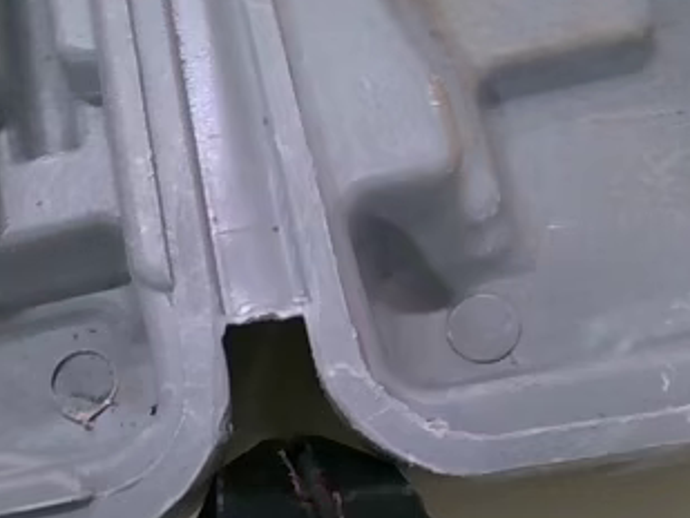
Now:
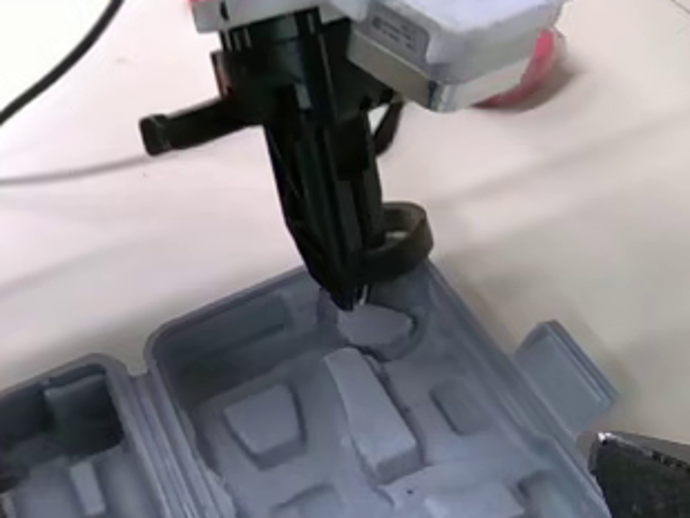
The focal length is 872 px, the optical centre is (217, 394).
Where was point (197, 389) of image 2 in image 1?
out of view
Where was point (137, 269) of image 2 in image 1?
out of view
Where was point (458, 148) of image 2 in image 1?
out of view
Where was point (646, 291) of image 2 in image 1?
out of view
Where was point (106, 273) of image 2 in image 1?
out of view
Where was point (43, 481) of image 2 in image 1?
out of view
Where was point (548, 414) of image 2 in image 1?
out of view
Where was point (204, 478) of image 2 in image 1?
out of view
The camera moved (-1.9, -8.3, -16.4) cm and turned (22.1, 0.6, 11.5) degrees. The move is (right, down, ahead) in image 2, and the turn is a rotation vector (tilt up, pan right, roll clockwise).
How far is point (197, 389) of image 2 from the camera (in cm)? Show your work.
Match in image 1: out of view, so can't triangulate
Estimated depth ~ 35.1 cm
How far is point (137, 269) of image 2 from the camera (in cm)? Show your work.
Match in image 1: out of view, so can't triangulate
Estimated depth ~ 40.9 cm
